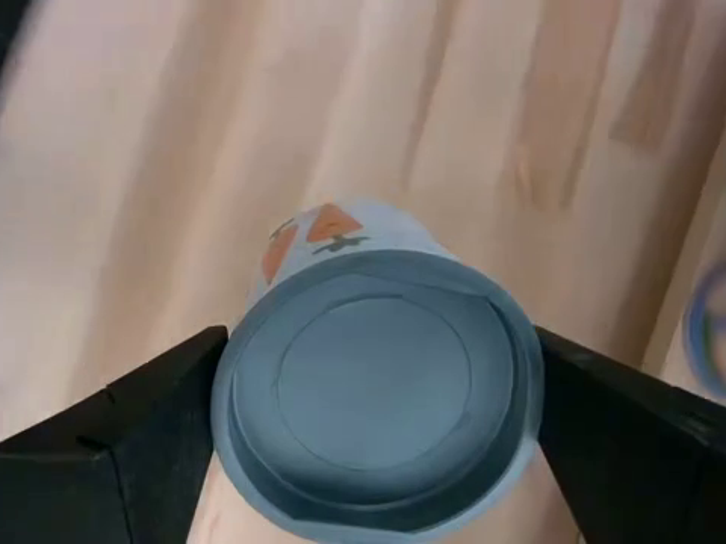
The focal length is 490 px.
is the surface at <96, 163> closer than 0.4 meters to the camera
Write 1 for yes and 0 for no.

1

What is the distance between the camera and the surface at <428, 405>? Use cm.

Roughly 9.8 centimeters from the viewpoint.

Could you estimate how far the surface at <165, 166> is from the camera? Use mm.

The surface at <165, 166> sits about 214 millimeters away.

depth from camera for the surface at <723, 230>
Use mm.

The camera is 220 millimeters from the surface at <723, 230>.

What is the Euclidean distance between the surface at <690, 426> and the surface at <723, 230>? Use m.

About 0.195 meters.

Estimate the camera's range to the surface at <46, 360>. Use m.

Depth: 0.199 meters.

